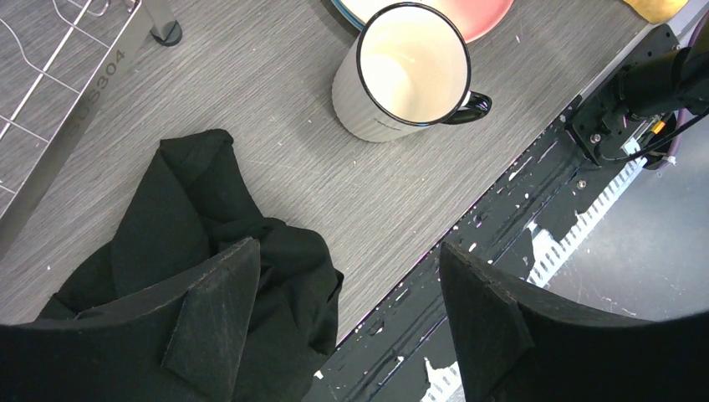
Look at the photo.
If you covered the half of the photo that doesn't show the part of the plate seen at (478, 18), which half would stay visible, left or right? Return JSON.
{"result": "right"}
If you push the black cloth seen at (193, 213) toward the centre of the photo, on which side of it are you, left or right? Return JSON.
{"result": "left"}
